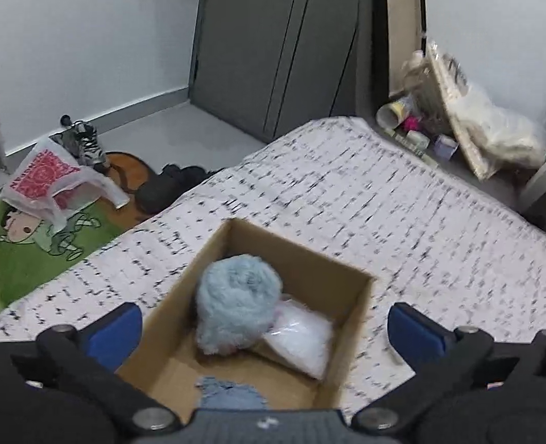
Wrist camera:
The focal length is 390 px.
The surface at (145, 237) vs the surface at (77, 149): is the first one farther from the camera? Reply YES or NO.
NO
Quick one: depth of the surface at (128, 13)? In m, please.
1.195 m
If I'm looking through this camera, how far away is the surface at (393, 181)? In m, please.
0.653 m
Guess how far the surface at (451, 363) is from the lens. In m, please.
0.077 m
